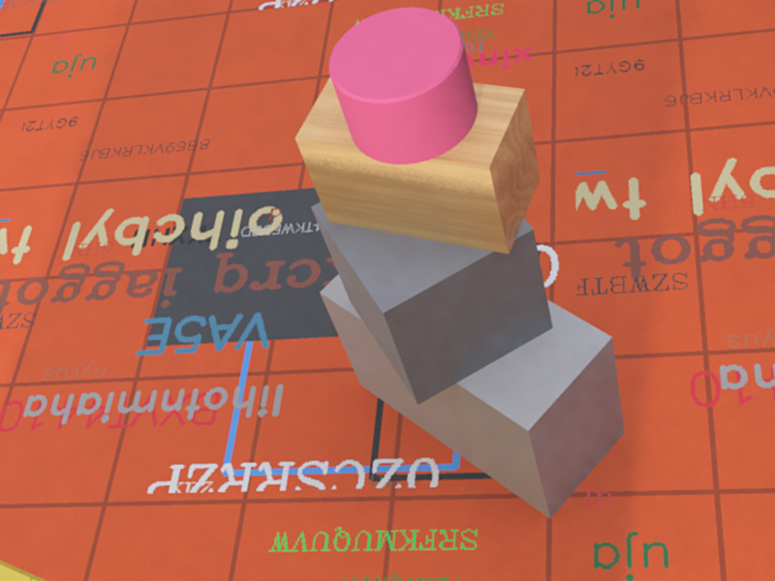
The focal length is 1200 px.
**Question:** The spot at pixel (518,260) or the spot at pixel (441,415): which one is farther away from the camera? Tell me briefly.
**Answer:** I think the spot at pixel (441,415).

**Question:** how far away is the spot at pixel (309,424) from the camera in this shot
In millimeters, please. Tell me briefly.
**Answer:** Depth: 409 mm.

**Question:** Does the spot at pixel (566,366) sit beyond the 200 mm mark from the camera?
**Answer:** yes

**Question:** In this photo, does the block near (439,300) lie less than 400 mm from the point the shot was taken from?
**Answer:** yes

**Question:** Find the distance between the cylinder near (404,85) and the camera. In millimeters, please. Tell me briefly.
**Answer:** About 272 mm from the camera.

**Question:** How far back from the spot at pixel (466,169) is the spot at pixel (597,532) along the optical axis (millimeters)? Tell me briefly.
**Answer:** 77 mm farther.

